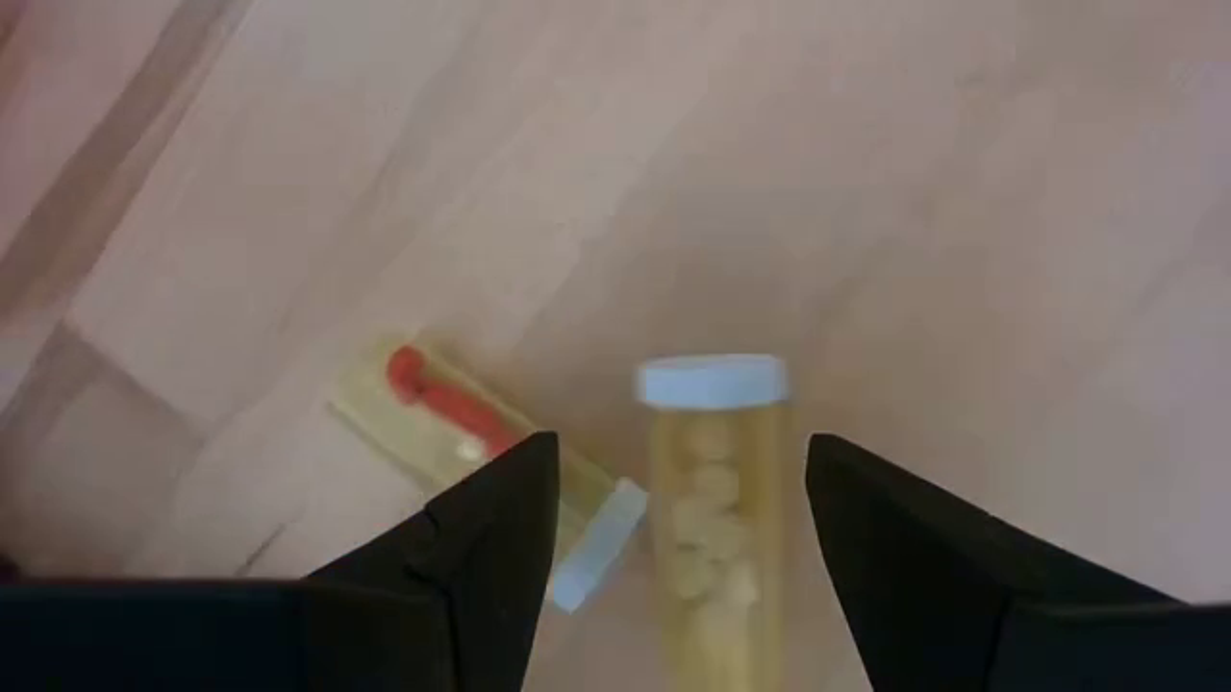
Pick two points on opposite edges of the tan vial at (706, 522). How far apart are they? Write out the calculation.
True span ≈ 3.1 cm
Edge pixels: (653, 522), (781, 522)
Span in the image = 781 - 653 = 128 px
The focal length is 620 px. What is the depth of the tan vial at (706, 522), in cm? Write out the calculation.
Distance from the camera = focal length * true span / span in the image = 620 * 3.1 / 128 = 15.0 cm
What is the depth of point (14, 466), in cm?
14.8
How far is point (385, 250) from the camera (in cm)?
14.8
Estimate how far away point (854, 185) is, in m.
0.150
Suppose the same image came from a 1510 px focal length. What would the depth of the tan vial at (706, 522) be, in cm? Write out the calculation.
Distance from the camera = focal length * true span / span in the image = 1510 * 3.1 / 128 = 36.6 cm
